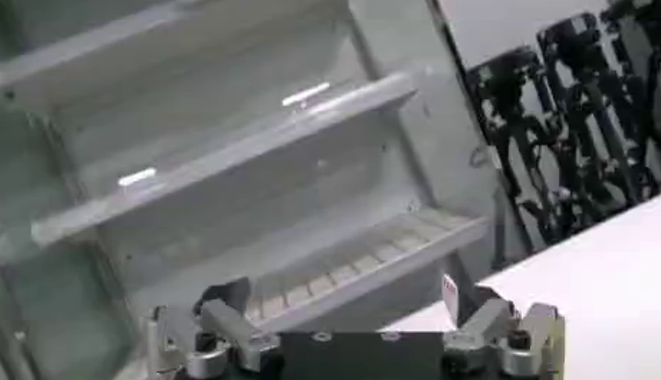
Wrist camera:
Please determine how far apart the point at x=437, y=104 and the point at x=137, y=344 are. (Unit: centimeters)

Roughly 97.9 centimeters.

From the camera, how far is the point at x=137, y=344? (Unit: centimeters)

I'd estimate 124.7 centimeters.

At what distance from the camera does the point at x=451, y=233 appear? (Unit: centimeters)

The depth is 105.7 centimeters.

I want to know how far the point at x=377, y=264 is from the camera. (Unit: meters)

Estimated at 1.067 meters.

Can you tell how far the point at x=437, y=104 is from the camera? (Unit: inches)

Depth: 42.8 inches.

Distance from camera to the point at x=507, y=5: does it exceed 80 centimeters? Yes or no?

yes

